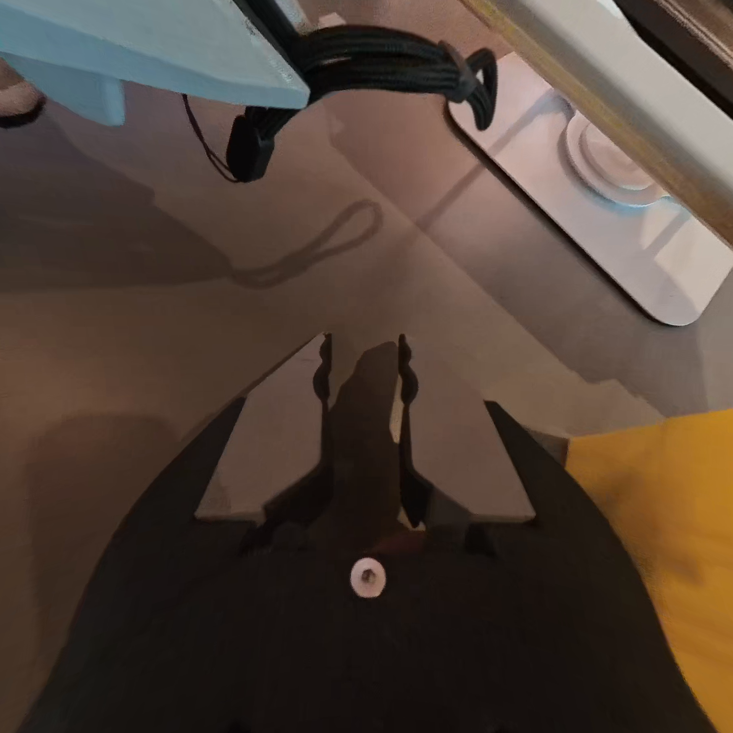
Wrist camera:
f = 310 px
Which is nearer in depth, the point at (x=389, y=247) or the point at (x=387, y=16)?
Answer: The point at (x=389, y=247)
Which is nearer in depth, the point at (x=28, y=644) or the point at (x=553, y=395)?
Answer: The point at (x=28, y=644)
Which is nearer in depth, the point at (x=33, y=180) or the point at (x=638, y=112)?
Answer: The point at (x=638, y=112)
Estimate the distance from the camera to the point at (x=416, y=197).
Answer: Approx. 18.9 cm
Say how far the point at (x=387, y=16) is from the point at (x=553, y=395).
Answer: Approx. 29.2 cm
